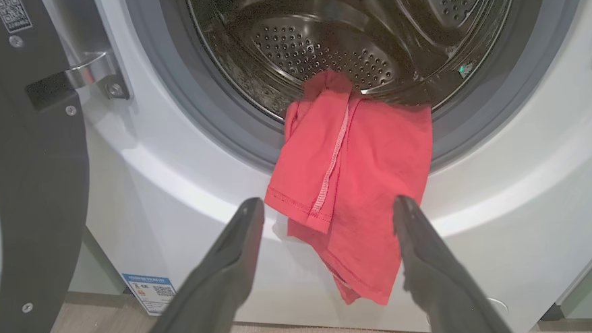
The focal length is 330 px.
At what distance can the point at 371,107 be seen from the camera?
33.2 centimetres

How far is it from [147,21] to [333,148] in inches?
7.15

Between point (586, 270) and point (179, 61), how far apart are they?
522 millimetres

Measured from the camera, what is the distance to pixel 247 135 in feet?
1.07

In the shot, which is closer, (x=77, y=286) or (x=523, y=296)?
(x=523, y=296)

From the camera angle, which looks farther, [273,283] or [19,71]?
[273,283]

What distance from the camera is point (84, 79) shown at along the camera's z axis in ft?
0.89

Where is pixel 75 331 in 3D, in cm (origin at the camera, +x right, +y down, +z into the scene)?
(-38.0, 28.7, 60.6)

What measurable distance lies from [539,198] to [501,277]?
13.7cm

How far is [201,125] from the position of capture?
317 mm

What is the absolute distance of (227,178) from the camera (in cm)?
35.6

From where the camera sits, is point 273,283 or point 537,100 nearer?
point 537,100

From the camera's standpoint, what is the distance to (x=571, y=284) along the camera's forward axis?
0.40 metres

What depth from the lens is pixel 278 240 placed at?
38.6cm

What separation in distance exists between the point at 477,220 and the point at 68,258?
37.7 cm

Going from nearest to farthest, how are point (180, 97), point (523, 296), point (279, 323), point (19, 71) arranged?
point (19, 71)
point (180, 97)
point (523, 296)
point (279, 323)

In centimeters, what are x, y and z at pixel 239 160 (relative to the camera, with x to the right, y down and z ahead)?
(-5.5, -0.6, 33.9)

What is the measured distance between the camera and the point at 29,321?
0.27 m

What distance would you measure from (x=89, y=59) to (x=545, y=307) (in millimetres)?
585

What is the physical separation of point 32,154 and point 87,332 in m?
0.50

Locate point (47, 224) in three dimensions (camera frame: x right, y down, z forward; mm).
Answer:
(-184, 43, 265)

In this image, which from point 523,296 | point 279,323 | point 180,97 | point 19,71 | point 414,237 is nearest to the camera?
point 414,237

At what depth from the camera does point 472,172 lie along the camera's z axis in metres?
0.31
